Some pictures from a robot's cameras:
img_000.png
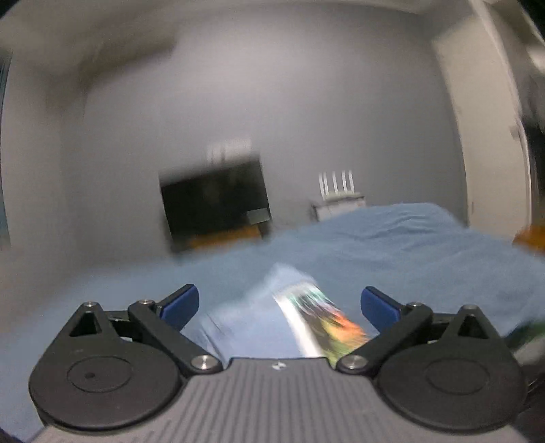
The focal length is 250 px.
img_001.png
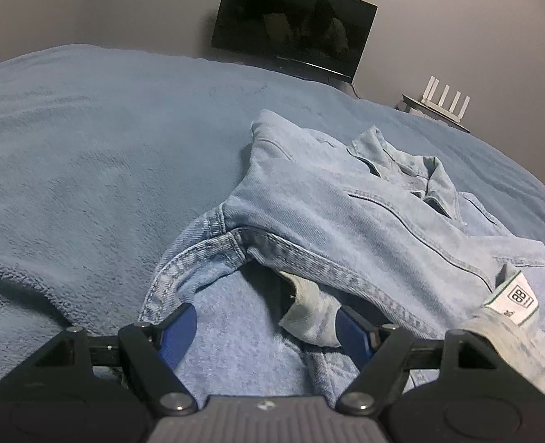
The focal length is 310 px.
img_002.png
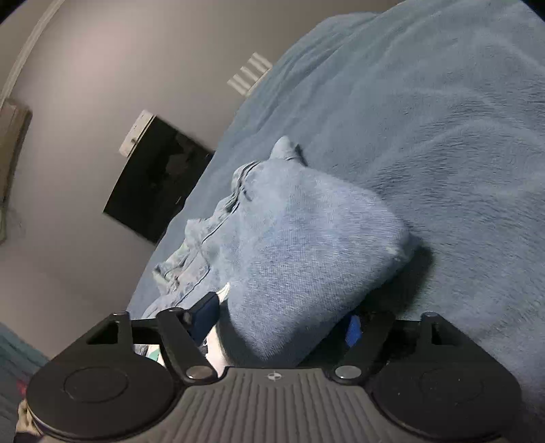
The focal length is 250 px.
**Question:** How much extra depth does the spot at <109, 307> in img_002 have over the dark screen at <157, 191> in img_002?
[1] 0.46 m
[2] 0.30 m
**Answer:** [1] 0.46 m

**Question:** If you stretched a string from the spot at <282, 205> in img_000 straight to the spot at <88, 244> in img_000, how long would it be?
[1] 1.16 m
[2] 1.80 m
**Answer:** [2] 1.80 m

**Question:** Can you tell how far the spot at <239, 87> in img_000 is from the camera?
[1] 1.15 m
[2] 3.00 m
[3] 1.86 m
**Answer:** [3] 1.86 m

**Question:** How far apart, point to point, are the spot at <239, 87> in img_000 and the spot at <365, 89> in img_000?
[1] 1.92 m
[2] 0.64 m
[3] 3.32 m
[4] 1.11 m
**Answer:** [4] 1.11 m

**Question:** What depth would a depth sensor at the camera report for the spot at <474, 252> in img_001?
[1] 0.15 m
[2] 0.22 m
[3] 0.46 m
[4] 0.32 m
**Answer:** [4] 0.32 m

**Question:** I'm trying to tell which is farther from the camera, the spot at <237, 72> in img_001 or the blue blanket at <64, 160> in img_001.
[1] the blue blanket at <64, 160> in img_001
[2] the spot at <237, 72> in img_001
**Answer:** [2] the spot at <237, 72> in img_001

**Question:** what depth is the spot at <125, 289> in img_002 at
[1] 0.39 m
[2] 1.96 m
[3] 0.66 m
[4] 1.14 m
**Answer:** [2] 1.96 m

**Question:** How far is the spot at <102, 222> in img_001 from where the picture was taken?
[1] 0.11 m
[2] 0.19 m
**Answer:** [2] 0.19 m

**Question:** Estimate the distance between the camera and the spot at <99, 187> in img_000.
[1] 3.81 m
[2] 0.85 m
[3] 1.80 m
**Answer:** [3] 1.80 m

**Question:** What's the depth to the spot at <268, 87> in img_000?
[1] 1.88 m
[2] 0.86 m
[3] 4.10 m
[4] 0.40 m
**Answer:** [1] 1.88 m

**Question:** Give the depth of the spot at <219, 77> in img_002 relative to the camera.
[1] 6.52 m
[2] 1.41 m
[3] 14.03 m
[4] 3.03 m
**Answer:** [2] 1.41 m

